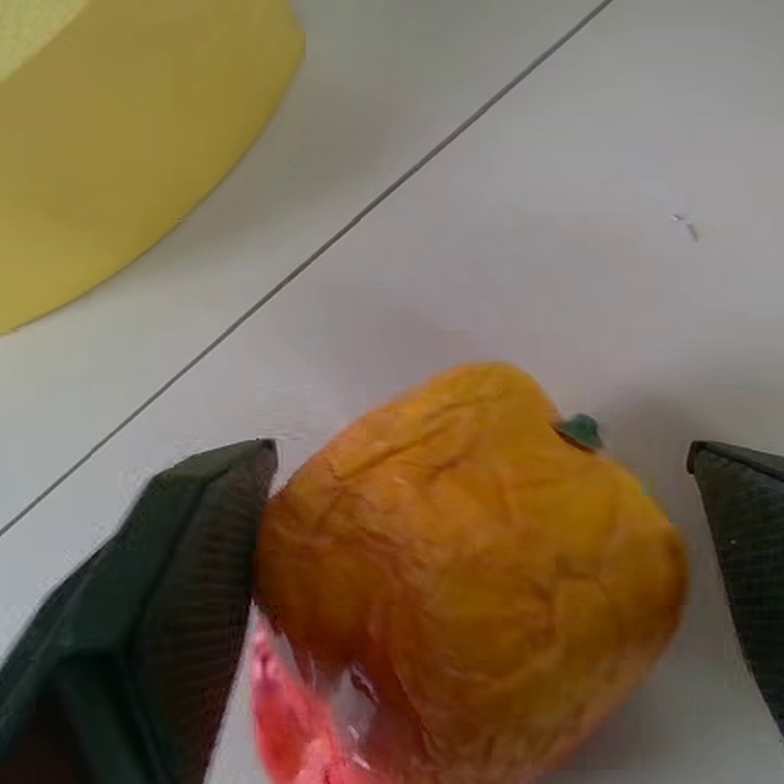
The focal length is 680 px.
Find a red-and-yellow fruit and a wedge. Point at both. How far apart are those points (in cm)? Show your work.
Red-and-yellow fruit: at (463, 585), depth ≈ 6.9 cm
Wedge: at (45, 155), depth ≈ 14.3 cm
Offset in the image plane ≈ 11.2 cm
Depth offset = 14.3 − 6.9 = 7.4 cm
Straight-line distance = √(offset in the image plane² + depth offset²) = √(11.2² + 7.4²) = 13.4 cm
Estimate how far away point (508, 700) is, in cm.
6.8
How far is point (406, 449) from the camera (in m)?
0.08
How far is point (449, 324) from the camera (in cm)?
12.8
